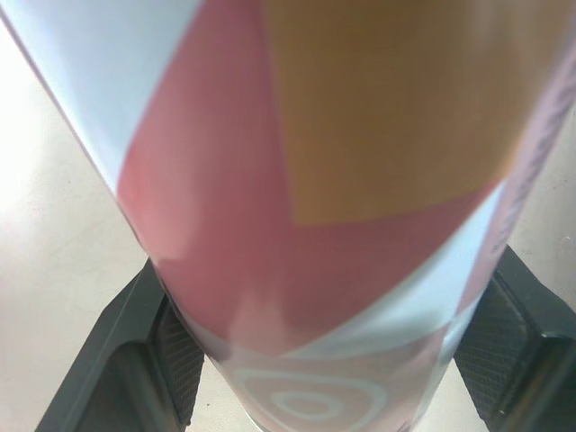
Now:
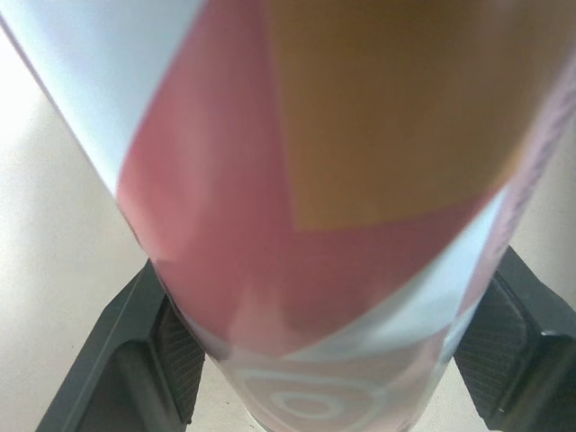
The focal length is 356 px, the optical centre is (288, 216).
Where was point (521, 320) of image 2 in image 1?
on the gripper
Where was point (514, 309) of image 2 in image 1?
on the gripper
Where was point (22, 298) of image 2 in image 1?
[20, 145]
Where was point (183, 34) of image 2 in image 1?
moved
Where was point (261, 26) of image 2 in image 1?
moved
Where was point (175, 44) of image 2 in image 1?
moved
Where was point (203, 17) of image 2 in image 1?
moved
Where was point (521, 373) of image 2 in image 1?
on the gripper
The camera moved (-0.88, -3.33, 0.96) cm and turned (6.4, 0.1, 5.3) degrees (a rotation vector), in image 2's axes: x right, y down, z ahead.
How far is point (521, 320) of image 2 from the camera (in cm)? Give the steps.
Match in image 1: it moves with the camera, so can't triangulate
Depth by eye ≈ 5.8 cm
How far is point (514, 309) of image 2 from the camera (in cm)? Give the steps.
Match in image 1: it moves with the camera, so can't triangulate
Depth by eye ≈ 5.9 cm
